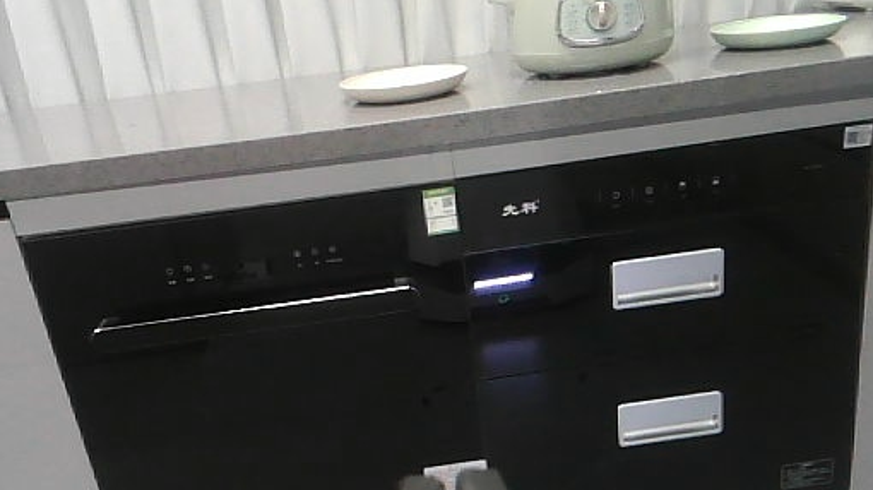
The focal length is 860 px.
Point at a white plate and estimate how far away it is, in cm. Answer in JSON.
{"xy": [368, 91], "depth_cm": 121.6}
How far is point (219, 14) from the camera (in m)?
1.648
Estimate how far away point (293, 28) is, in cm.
165.9
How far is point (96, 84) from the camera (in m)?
1.680
